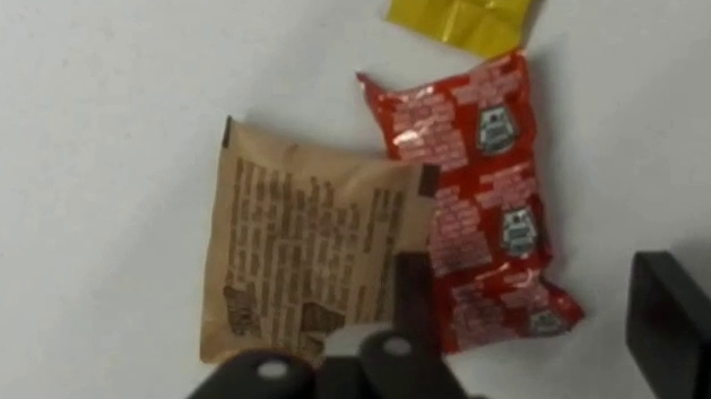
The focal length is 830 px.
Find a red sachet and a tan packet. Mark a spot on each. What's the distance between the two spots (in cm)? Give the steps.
Red sachet: at (458, 123), depth ~ 17.0 cm
Tan packet: at (322, 208), depth ~ 17.6 cm
Difference in the image plane ~ 3.3 cm
Depth difference = 17.6 - 17.0 = 0.6 cm
Distance = sqrt(difference in the image plane**2 + depth difference**2) = sqrt(3.3**2 + 0.6**2) = 3.4 cm
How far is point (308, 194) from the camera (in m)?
0.176
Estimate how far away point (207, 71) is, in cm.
18.2
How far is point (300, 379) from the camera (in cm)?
11.6
